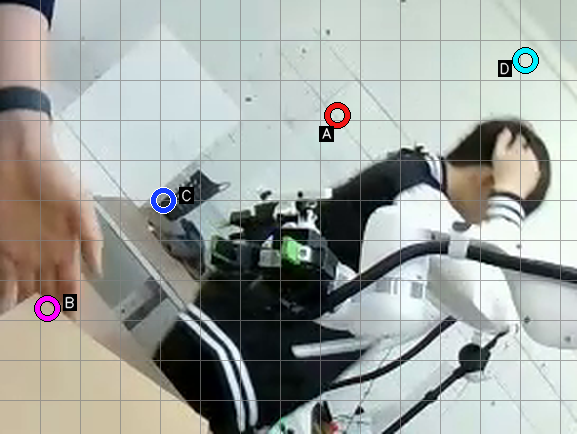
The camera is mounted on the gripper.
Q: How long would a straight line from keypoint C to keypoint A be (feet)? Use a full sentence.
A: Between keypoint C and keypoint A, the distance is 3.7 feet.
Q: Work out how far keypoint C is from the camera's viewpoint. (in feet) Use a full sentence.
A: The camera sees keypoint C at a depth of 8.2 feet.
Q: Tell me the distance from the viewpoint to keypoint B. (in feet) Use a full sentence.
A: Relative to the camera, keypoint B sits at a depth of 1.9 feet.
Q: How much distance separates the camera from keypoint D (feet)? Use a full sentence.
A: The depth of keypoint D is 11.1 feet.
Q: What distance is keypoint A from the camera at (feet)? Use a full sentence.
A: The z-distance from the camera to keypoint A is 11.0 feet.
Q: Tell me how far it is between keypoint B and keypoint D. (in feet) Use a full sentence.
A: In the real scene, keypoint B and keypoint D are separated by 10.4 feet, point to point.
